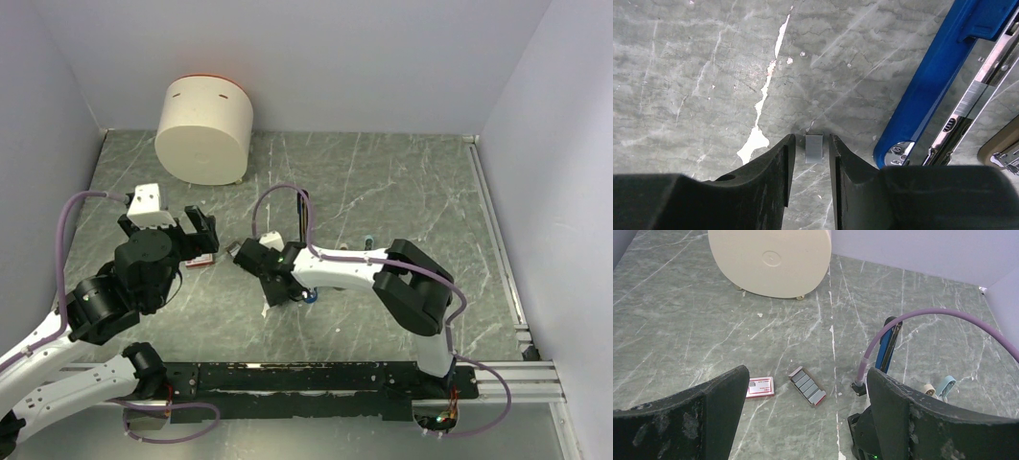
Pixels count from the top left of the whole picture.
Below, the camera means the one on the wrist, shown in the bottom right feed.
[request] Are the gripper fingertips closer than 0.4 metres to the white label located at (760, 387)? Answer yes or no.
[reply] yes
